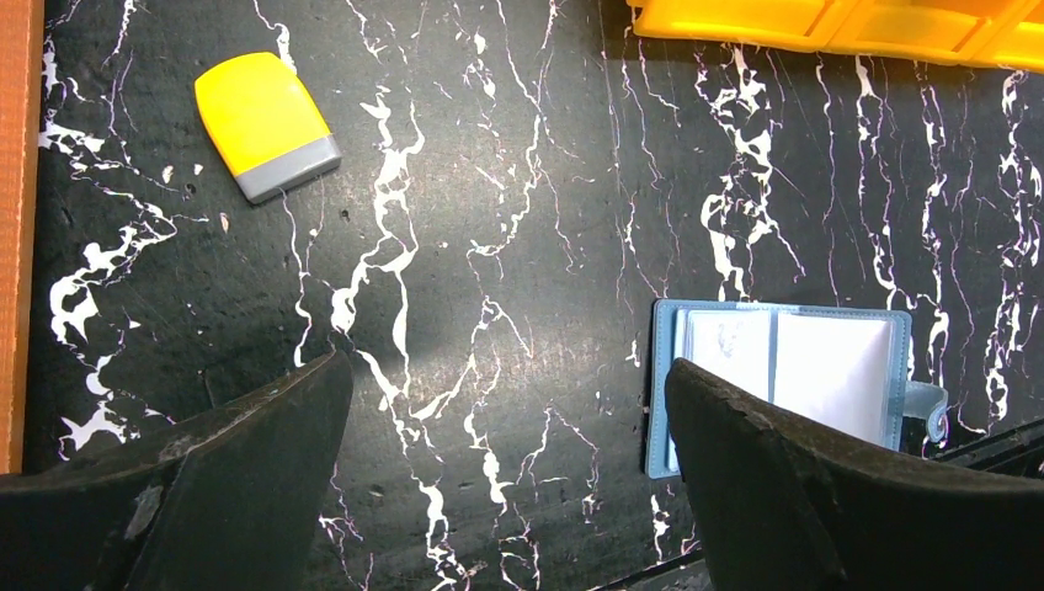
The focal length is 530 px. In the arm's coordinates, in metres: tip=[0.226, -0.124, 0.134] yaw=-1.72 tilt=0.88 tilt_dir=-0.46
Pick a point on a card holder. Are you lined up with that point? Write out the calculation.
Card holder: at (814, 357)
Going straight down, the gripper lands at: (422, 324)
Error right in the image ≈ 0.236 m
Error up in the image ≈ -0.026 m
Image right, in the arm's axes = (cos(yaw), sin(yaw)) = (cos(-1.72), sin(-1.72)) = (-0.149, -0.989)
Image up, in the arm's axes = (-sin(yaw), cos(yaw)) = (0.989, -0.149)
Move = error right · image right + error up · image up = 0.236 · (-0.149, -0.989) + (-0.026) · (0.989, -0.149) = (-0.061, -0.230) m
Goal = tip + move = (0.226, -0.124) + (-0.061, -0.230) = (0.165, -0.354) m
Length of the move = √((-0.061)² + (-0.230)²) = 0.238 m
Lined up (within 0.02 m)? 0.238 ≥ 0.02, so no
